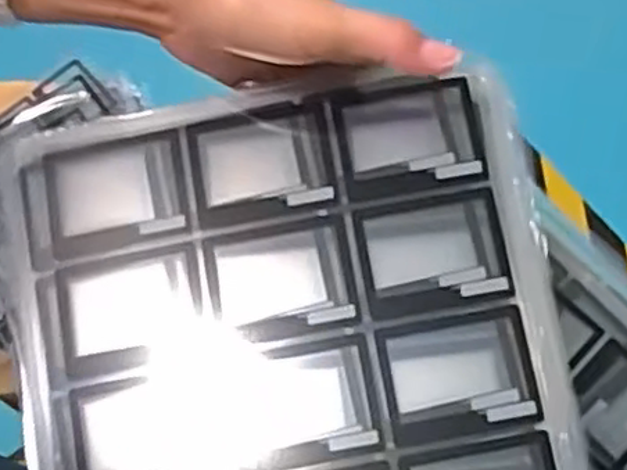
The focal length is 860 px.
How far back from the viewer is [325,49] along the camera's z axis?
1.170 feet

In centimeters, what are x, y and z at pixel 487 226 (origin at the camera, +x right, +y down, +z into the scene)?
(7.5, -0.3, 37.0)

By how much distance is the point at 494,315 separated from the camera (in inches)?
13.79

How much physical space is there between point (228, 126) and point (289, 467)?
15.1cm

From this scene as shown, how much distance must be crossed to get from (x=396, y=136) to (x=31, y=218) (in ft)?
0.536

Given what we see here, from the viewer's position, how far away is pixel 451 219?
367mm

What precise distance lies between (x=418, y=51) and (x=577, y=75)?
1897 millimetres

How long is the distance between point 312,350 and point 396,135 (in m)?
0.101

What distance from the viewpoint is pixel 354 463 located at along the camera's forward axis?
336 mm

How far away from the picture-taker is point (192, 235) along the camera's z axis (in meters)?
0.377

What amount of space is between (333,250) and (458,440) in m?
0.096

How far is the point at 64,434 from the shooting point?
14.27 inches

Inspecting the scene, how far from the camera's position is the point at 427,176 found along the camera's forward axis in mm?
372

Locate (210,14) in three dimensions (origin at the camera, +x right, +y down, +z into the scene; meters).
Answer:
(-0.040, -0.086, 0.363)

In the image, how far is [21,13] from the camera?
37.2 centimetres

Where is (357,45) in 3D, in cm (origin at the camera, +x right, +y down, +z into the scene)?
(1.8, -7.4, 35.1)

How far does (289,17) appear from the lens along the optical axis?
355 millimetres

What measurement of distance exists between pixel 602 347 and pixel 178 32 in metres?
0.266
